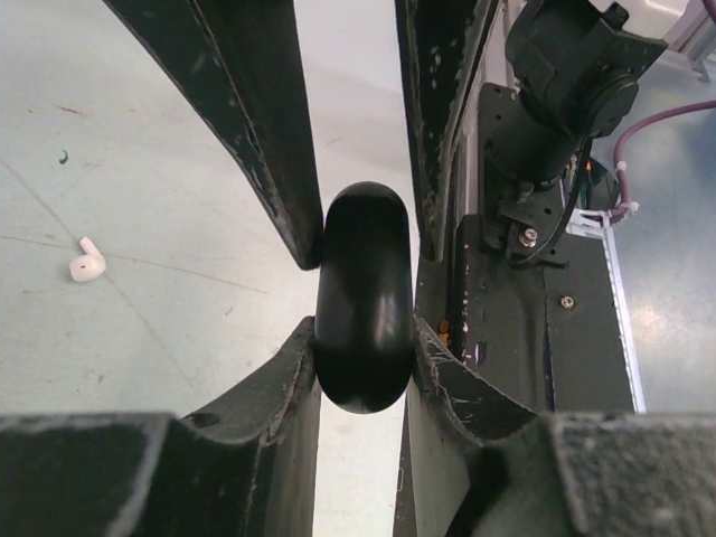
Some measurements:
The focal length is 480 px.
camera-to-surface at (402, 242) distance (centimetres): 13
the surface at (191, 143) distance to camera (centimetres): 36
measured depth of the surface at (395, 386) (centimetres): 11
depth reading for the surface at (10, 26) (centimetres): 39
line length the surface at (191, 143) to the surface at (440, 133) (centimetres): 30
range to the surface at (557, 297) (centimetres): 34
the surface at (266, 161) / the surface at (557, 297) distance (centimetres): 29
